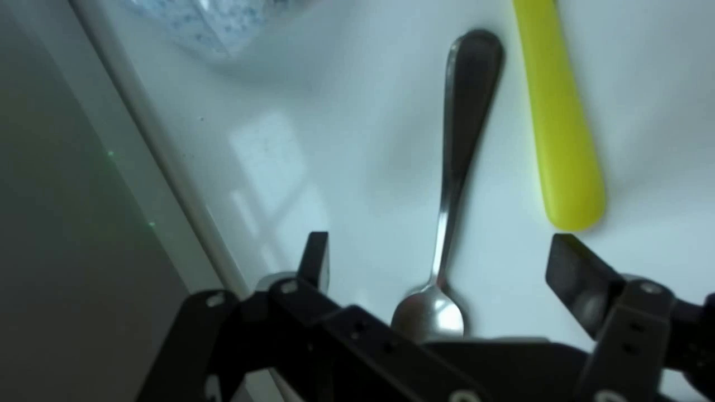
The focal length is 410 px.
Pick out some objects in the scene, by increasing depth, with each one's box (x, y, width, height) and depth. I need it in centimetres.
- metal spoon: [391, 30, 112, 312]; 14.9 cm
- yellow-green plastic handle: [513, 0, 93, 231]; 16.0 cm

